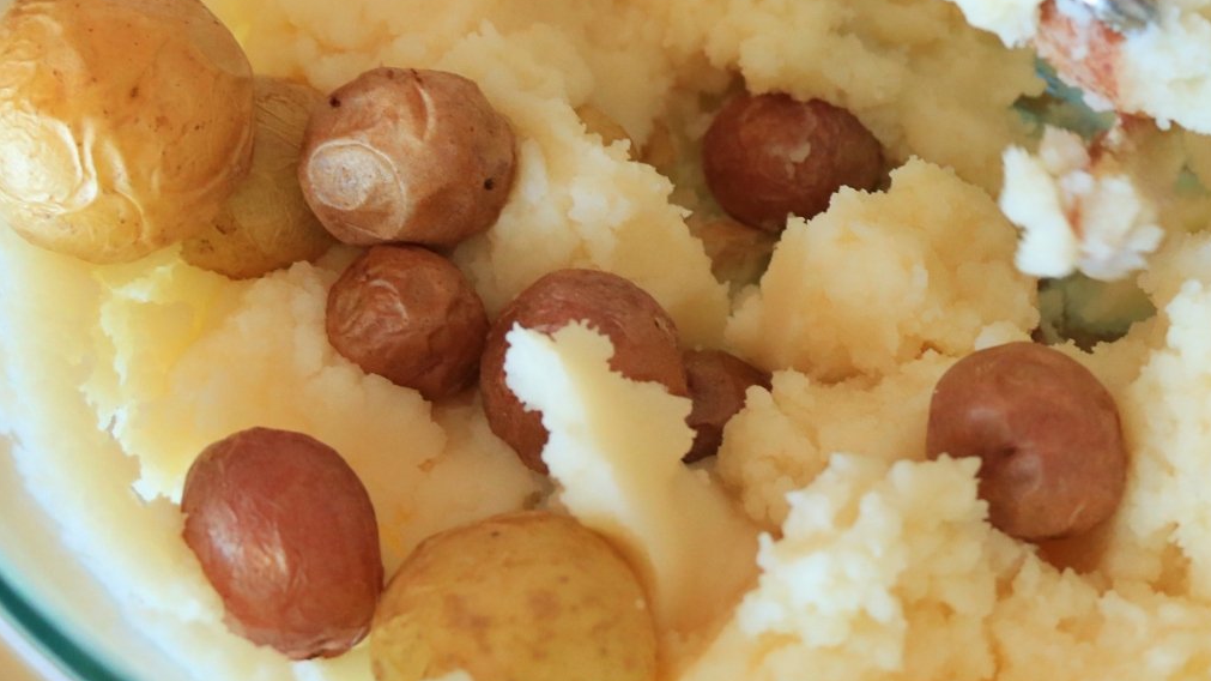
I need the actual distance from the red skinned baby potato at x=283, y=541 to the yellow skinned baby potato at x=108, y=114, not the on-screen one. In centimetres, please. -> 5.8 centimetres
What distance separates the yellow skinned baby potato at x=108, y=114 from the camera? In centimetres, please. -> 29.2 centimetres
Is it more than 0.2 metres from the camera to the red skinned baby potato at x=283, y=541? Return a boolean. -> true
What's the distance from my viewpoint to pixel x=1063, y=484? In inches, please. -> 11.2 inches
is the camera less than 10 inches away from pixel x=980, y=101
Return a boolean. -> false
